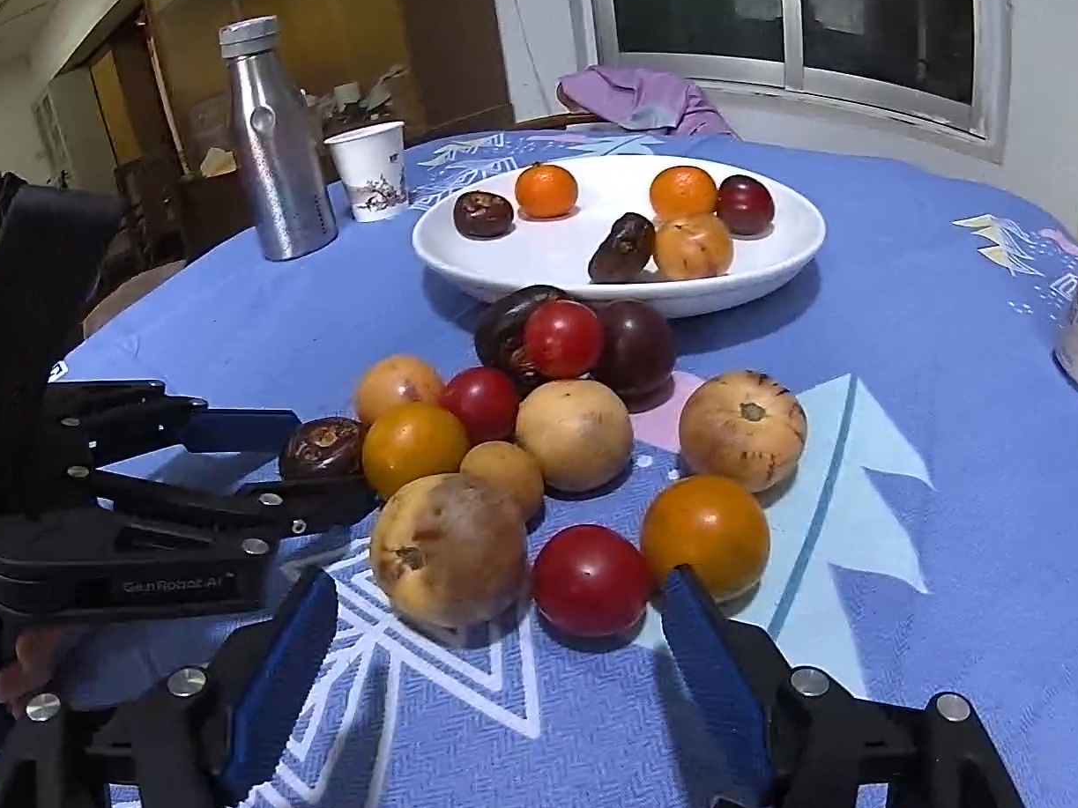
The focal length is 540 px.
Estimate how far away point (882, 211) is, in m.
0.36
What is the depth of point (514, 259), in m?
0.33
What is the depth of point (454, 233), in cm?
35.7
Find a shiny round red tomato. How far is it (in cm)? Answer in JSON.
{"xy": [591, 579], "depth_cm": 13.8}
